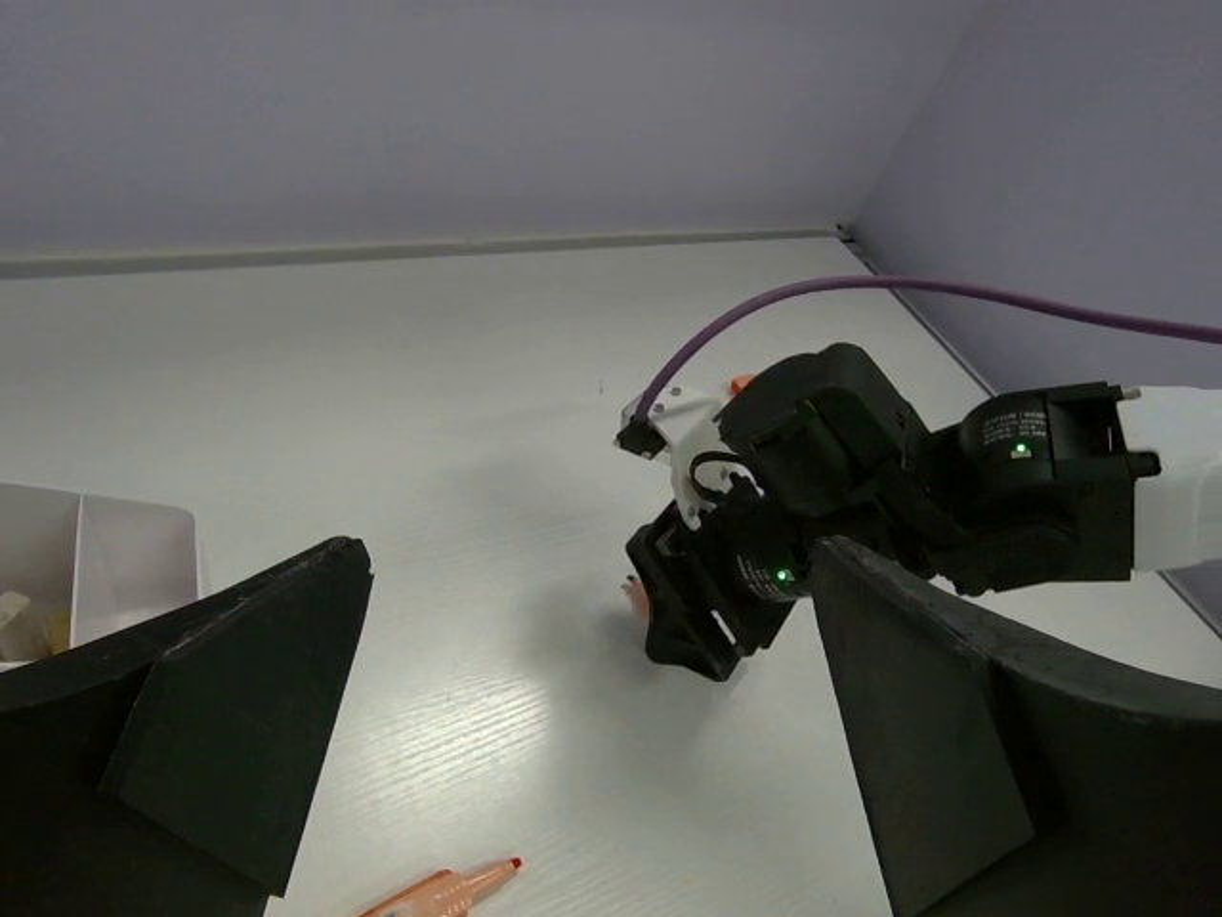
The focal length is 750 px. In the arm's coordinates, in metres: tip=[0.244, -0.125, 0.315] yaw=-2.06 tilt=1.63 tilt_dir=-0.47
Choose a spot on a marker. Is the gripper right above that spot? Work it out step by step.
Marker: at (455, 889)
Where the gripper would land: (430, 904)
Offset right in the picture ≈ 0.011 m
Offset up in the picture ≈ 0.006 m
Picture right, in the arm's axes = (cos(yaw), sin(yaw)) = (cos(-2.06), sin(-2.06)) = (-0.470, -0.883)
Picture up, in the arm's axes = (-sin(yaw), cos(yaw)) = (0.883, -0.470)
Move = offset right * picture right + offset up * picture up = 0.011 * (-0.470, -0.883) + 0.006 * (0.883, -0.470) = (0.000, -0.013) m
New position = tip + move = (0.244, -0.125) + (0.000, -0.013) = (0.244, -0.138) m
Distance to move = sqrt(0.000^2 + (-0.013)^2) = 0.013 m
Lined up (within 0.02 m)? 0.013 < 0.02, so yes
